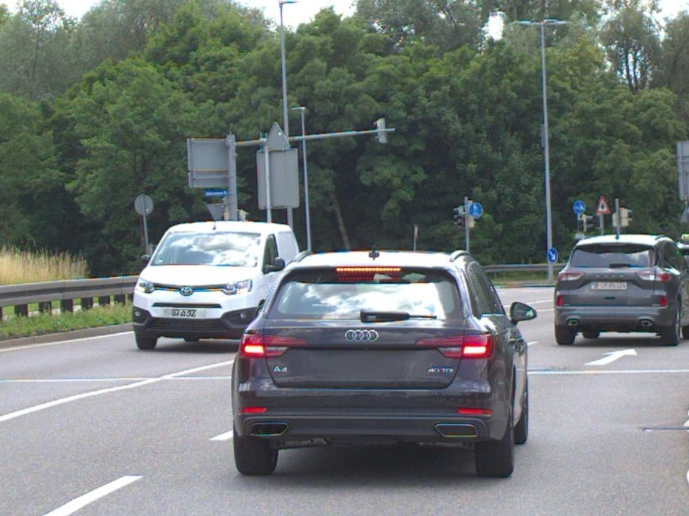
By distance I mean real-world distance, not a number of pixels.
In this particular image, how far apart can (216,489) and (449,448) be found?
4.81 ft

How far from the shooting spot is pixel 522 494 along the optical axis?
15.7 meters

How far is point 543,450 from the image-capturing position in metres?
19.0

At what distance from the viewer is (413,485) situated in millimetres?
16154

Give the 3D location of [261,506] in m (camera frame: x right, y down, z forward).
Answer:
(-0.48, 1.42, 14.90)

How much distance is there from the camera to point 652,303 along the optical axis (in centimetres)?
3797

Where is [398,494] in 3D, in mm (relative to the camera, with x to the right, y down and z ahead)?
(326, 1413, 15622)

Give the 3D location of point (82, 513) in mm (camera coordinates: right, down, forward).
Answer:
(-1466, 1421, 14522)

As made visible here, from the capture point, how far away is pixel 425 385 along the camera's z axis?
609 inches

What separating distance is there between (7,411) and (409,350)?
8177 millimetres

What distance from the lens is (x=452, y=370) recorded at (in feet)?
50.8

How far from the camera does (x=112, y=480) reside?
54.2 ft

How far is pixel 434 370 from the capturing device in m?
15.5

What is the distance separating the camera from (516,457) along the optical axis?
15807 millimetres
